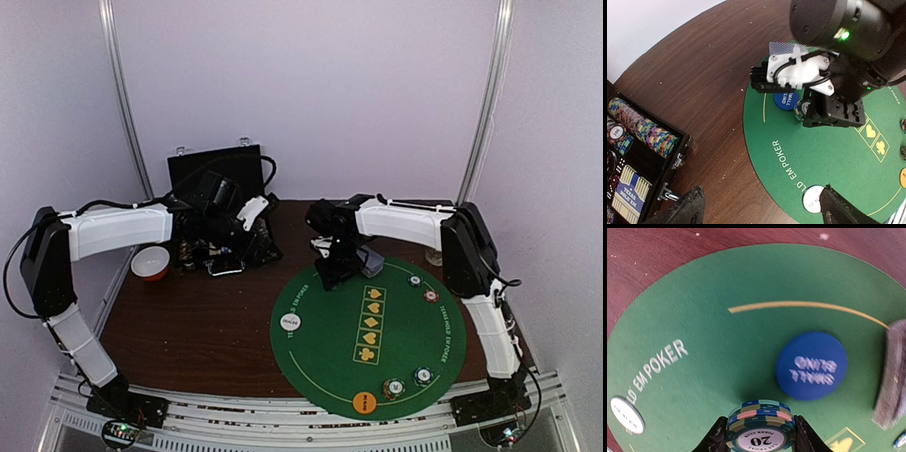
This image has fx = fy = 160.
**does the tool need to go right to center on the chip case @ (635, 154)
Answer yes or no.**
No

**Determine the axial distance between the fingertips and the chip case @ (635, 154).**
10.1cm

